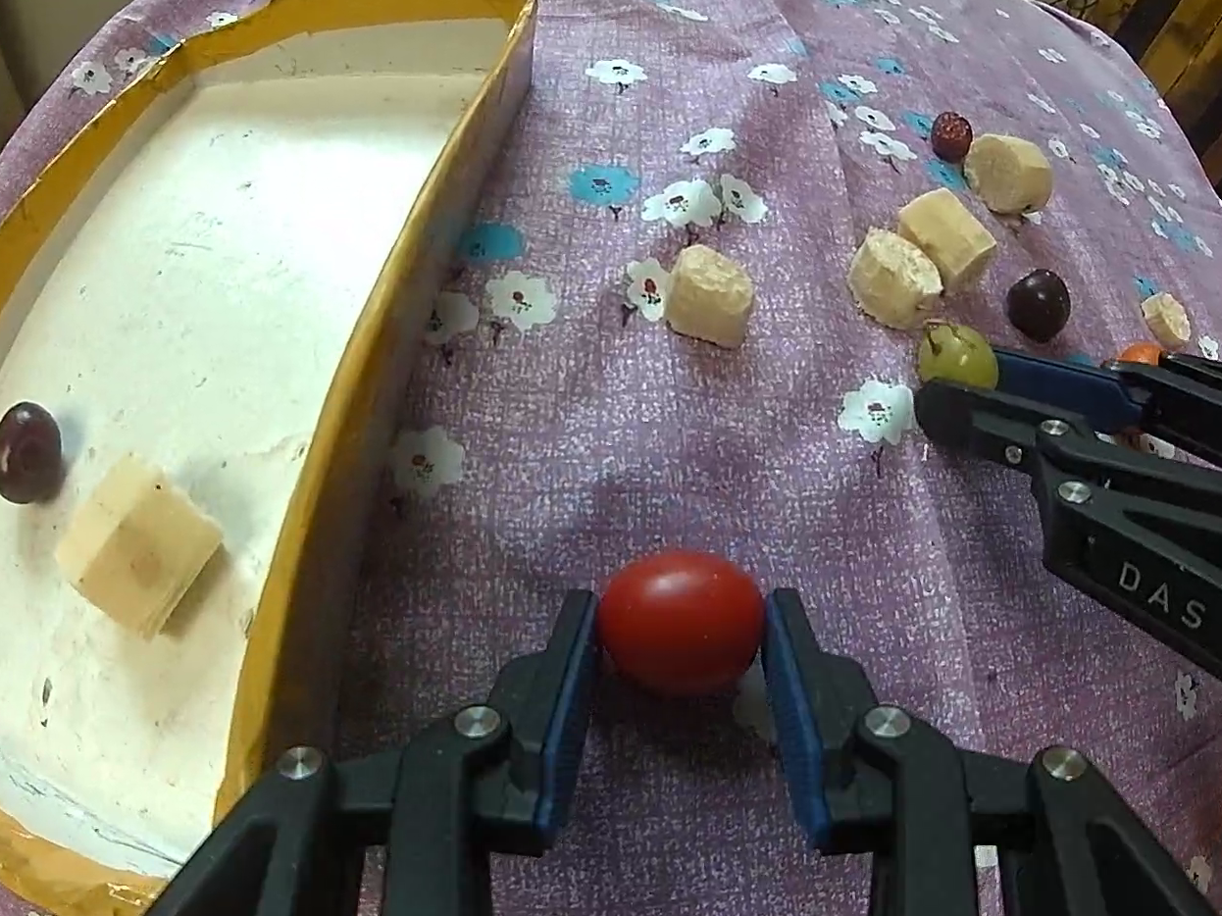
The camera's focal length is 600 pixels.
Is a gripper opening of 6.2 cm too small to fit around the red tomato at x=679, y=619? No
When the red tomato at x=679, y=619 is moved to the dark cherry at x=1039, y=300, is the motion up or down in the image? Up
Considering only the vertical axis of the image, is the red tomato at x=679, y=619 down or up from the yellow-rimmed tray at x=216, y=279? Down
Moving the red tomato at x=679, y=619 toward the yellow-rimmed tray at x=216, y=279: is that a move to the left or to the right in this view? Left
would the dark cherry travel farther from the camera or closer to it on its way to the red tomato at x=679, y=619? Closer
